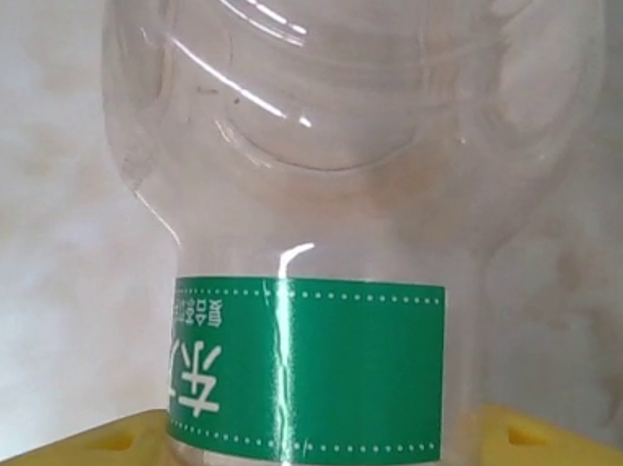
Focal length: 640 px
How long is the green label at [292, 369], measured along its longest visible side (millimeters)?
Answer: 33 millimeters
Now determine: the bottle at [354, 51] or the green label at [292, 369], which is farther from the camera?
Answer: The bottle
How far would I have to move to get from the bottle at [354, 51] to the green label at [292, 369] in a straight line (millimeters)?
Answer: 130 millimeters
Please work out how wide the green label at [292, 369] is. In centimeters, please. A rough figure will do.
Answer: 2 centimeters
